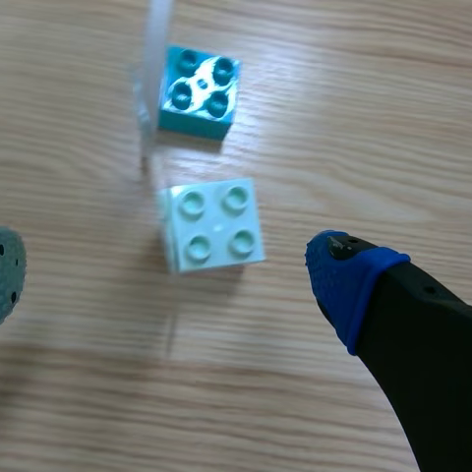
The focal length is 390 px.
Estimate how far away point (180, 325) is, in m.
0.177
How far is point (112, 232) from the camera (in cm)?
17.9
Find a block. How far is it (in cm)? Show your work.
Pixel: (199, 92)
Opposite edges: (192, 133), (205, 53)
Span in the image = √((205 − 192)² + (133 − 53)²) = 81 px
Actual span ≈ 3.5 cm
Distance from the camera = focal length × actual span / span in the image = 390 × 3.5 / 81 = 16.9 cm
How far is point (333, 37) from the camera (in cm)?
20.3
